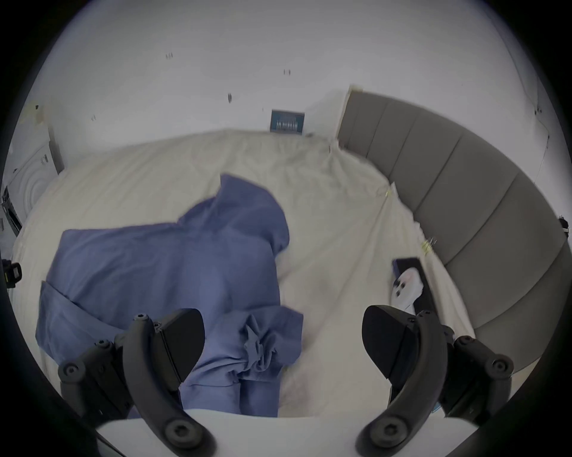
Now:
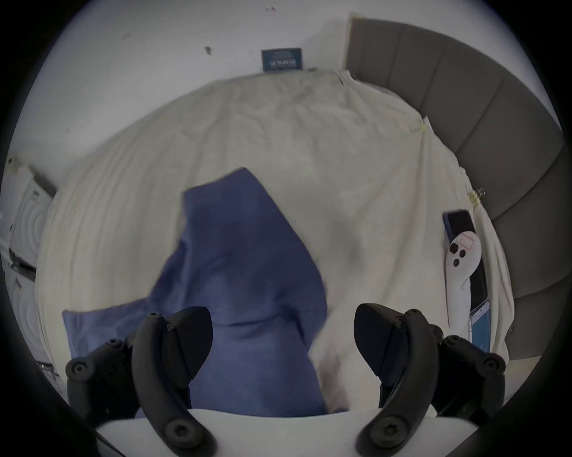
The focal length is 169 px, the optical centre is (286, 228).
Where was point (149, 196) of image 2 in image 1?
[158, 208]
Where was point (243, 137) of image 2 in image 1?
hidden
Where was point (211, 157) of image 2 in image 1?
[215, 193]
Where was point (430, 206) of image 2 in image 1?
[380, 252]
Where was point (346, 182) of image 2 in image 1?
[310, 229]
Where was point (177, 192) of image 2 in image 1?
[182, 212]
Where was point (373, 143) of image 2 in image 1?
[340, 203]
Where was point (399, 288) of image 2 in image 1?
[343, 310]
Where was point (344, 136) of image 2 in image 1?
[318, 196]
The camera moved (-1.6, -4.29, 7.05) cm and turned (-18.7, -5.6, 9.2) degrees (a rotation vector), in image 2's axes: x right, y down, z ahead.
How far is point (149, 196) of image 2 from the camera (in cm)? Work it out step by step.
Same point in image 1: (158, 208)
Lens distortion: too large to triangulate
Depth ≈ 25.2 cm
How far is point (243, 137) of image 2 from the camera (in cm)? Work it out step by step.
Same point in image 1: hidden, so can't triangulate
Depth ≈ 28.8 cm
